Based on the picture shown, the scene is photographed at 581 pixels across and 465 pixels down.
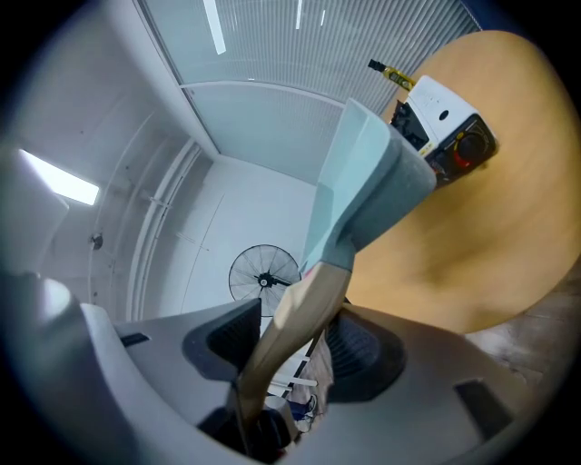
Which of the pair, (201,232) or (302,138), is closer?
(302,138)

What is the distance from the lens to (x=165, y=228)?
66.98 inches

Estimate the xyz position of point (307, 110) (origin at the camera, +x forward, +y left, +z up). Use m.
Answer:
(0.788, -0.120, 0.857)

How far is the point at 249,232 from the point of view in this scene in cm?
184.6

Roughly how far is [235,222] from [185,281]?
4.140 ft

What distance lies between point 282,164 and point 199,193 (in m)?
1.47

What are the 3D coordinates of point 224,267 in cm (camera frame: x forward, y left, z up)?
(179.7, 93.1, -52.3)

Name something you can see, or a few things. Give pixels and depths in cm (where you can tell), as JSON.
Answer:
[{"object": "yellow bottle", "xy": [391, 74]}, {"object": "fan", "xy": [264, 272], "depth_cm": 145.1}, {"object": "pan", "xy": [363, 177]}, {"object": "table", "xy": [495, 227]}]

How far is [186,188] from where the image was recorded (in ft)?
6.08

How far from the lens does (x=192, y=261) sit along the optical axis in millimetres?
1807

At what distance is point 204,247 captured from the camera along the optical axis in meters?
1.83

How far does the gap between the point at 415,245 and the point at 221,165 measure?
2.53 metres

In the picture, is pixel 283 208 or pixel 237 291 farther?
pixel 283 208

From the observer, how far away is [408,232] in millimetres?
235

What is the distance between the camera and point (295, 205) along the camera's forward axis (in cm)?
183.1

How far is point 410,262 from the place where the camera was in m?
0.21

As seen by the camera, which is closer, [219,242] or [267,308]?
[267,308]

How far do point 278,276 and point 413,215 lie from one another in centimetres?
139.0
